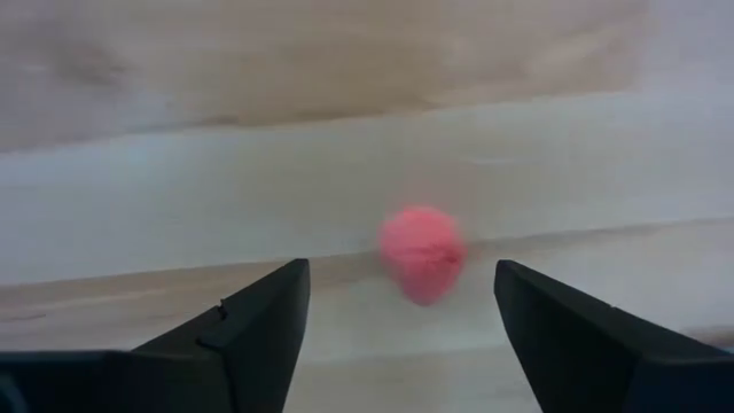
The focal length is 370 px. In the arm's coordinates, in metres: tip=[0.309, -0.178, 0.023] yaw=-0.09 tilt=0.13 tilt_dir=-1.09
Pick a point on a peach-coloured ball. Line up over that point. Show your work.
Peach-coloured ball: at (421, 244)
Where the gripper would land: (397, 246)
Error right in the image: about 0.008 m
Error up in the image: about 0.001 m
Image right, in the arm's axes = (cos(yaw), sin(yaw)) = (cos(-0.09), sin(-0.09)) = (0.996, -0.090)
Image up, in the arm's axes = (-sin(yaw), cos(yaw)) = (0.090, 0.996)
Move = error right * image right + error up * image up = 0.008 * (0.996, -0.090) + 0.001 * (0.090, 0.996) = (0.008, 0.000) m
Target = tip + move = (0.309, -0.178) + (0.008, 0.000) = (0.317, -0.178) m
Distance to move = sqrt(0.008^2 + 0.000^2) = 0.008 m
Lined up to begin with (within 0.02 m)? 0.008 < 0.02, so yes
